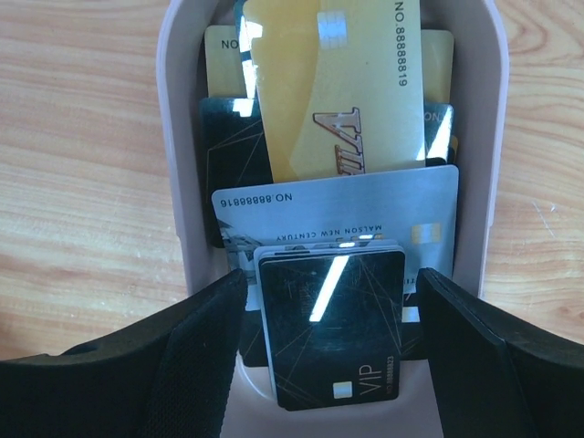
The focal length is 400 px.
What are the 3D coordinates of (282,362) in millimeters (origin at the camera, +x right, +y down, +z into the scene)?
(-4, 61, 166)

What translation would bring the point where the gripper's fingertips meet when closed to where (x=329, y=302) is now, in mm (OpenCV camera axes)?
(0, 12, 4)

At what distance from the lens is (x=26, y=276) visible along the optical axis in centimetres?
17.7

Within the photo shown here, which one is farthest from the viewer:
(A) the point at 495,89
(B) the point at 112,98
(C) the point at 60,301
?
(C) the point at 60,301

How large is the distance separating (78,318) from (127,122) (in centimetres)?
8.9

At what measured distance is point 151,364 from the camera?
0.075 m

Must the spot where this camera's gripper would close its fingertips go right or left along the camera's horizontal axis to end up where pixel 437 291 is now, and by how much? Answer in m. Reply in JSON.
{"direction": "right", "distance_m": 0.029}

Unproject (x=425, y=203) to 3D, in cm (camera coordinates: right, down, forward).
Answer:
(4.8, -0.5, 13.8)

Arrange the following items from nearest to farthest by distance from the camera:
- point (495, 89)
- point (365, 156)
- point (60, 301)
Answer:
point (495, 89) → point (365, 156) → point (60, 301)

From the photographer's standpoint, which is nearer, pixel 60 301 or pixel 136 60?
pixel 136 60

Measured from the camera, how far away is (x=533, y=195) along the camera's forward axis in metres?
0.163

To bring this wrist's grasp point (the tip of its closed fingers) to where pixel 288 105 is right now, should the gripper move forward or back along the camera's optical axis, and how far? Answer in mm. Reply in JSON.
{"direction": "back", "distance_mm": 18}

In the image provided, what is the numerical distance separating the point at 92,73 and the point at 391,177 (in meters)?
0.118

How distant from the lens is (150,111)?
6.24 inches

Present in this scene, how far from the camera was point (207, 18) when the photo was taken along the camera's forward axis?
0.437ft

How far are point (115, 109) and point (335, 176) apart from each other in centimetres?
9.0

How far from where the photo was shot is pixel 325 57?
0.125m

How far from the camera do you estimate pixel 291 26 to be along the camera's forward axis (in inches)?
4.86

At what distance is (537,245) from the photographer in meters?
0.169

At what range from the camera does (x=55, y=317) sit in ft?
0.595

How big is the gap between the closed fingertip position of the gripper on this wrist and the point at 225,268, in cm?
3.9

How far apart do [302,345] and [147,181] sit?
92 mm

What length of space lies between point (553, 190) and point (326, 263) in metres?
0.108

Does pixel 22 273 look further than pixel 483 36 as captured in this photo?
Yes

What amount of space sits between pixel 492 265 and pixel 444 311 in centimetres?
8.2

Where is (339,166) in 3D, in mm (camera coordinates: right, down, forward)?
(17, -18, 135)

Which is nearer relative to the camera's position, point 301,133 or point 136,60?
point 301,133
